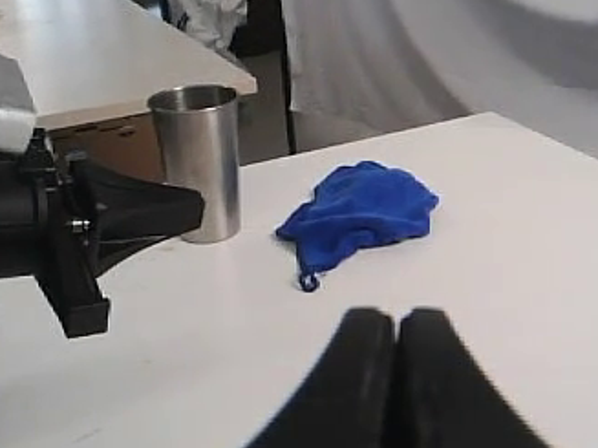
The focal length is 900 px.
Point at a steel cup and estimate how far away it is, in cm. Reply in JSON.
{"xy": [198, 160], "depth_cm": 84.8}
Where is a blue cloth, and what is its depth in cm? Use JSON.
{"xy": [359, 213], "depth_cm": 88.4}
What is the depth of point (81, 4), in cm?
206.6
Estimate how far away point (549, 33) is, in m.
1.750
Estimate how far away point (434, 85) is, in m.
2.106
